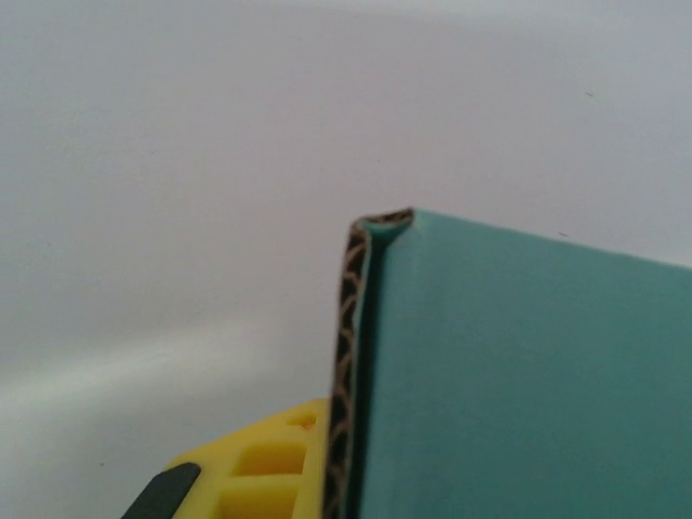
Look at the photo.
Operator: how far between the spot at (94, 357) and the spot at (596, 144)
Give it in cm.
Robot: about 30.6 cm
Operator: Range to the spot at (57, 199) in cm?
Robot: about 14.0 cm
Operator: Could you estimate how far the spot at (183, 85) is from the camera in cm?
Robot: about 16.3 cm
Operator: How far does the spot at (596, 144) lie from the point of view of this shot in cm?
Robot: about 27.8 cm
